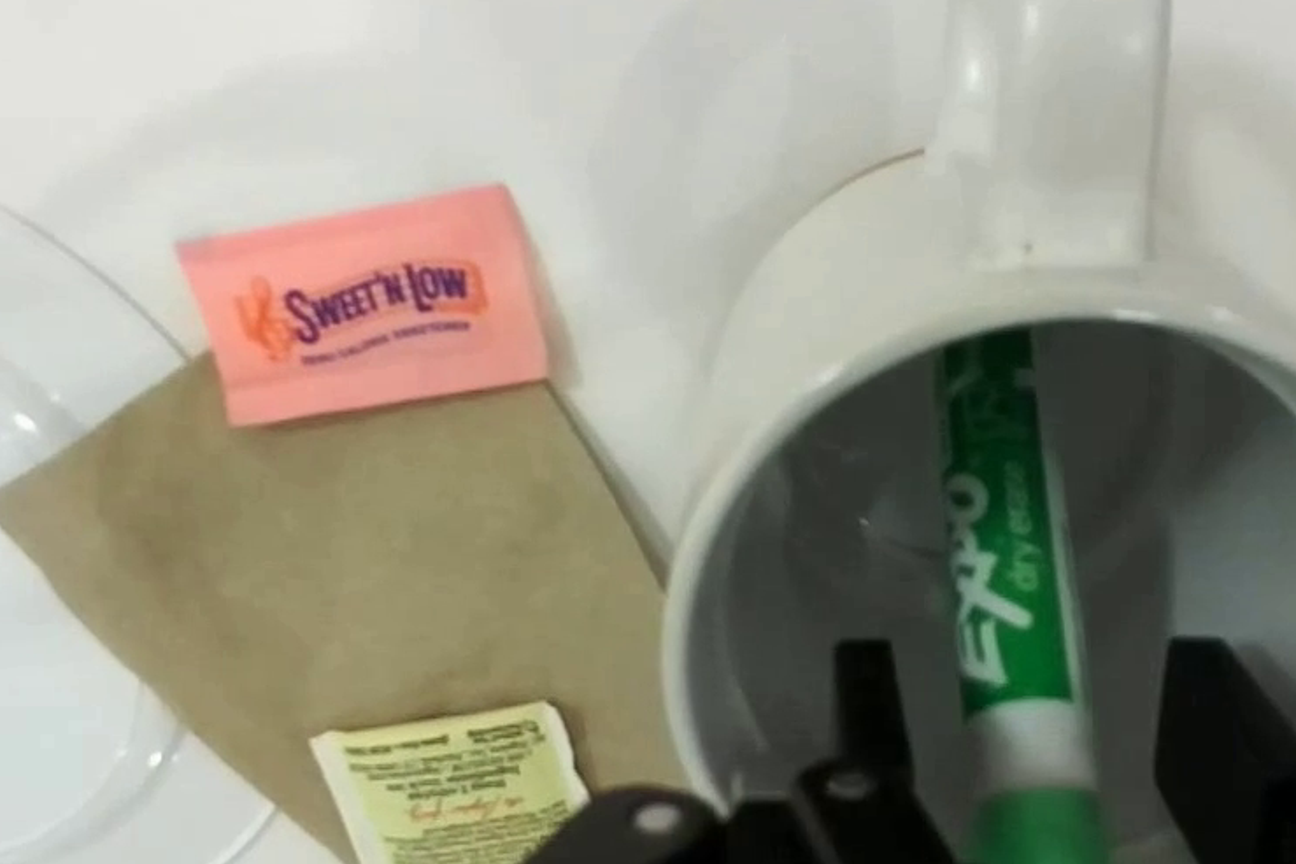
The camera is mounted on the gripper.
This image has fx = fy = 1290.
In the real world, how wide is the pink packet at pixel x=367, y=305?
3.4 cm.
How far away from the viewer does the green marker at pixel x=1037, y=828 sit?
15.7 cm.
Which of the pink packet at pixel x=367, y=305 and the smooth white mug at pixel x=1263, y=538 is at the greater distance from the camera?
The pink packet.
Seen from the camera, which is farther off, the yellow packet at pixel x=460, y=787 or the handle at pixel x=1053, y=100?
The yellow packet.
